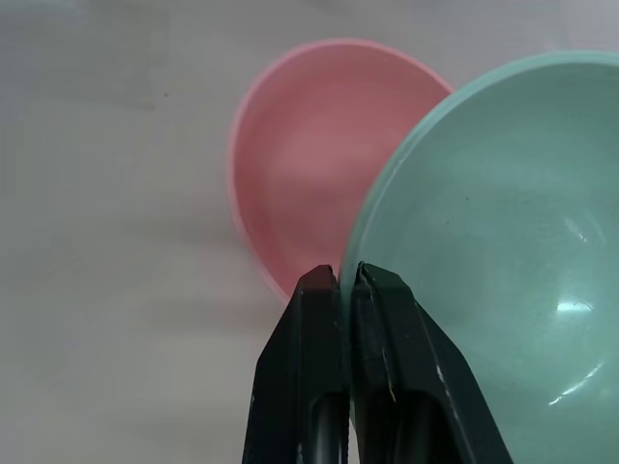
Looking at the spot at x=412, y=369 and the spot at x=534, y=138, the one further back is the spot at x=534, y=138.
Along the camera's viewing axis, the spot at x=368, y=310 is 3.0 inches out.
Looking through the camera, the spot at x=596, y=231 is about 5.0 inches away.
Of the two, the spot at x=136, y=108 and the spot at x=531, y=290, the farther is the spot at x=136, y=108.
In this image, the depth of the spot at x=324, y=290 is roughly 3.0 inches.
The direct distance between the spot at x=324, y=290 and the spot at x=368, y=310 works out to 0.4 inches.
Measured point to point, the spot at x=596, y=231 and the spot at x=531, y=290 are 1.2 inches apart.
